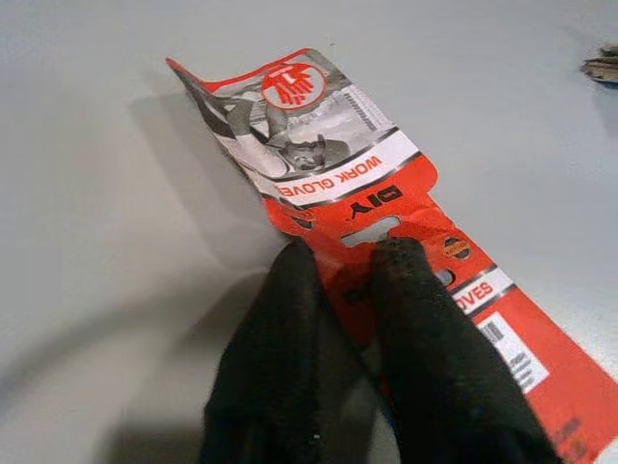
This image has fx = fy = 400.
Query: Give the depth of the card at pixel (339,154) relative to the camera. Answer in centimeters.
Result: Roughly 12.6 cm.
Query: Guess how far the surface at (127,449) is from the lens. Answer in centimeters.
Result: I'd estimate 8.4 cm.
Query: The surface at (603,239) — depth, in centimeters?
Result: I'd say 12.4 cm.
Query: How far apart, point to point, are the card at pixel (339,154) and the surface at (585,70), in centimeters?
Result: About 13.9 cm.
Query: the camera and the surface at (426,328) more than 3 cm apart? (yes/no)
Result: Yes
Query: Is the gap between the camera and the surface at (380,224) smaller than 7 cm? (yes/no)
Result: No
